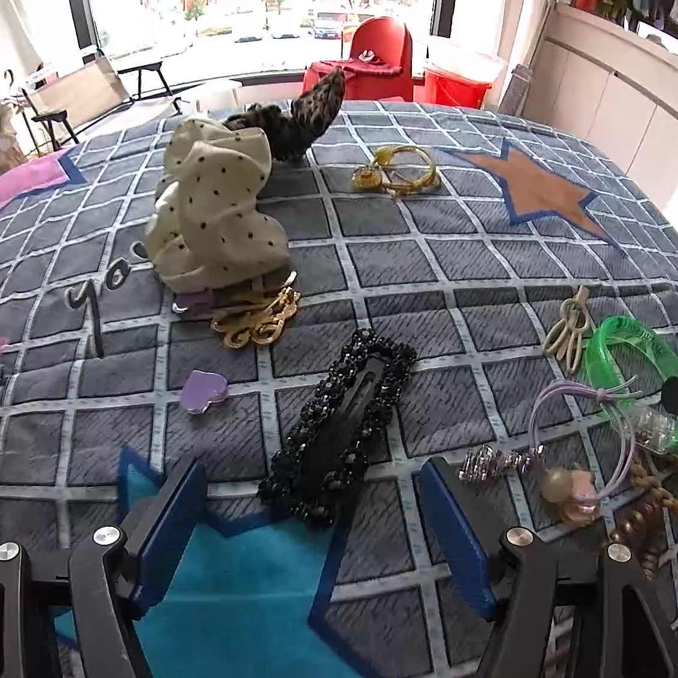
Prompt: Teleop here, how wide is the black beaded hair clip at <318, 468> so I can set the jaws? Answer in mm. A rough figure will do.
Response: About 26 millimeters.

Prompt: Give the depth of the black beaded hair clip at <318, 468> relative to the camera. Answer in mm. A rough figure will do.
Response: About 119 millimeters.

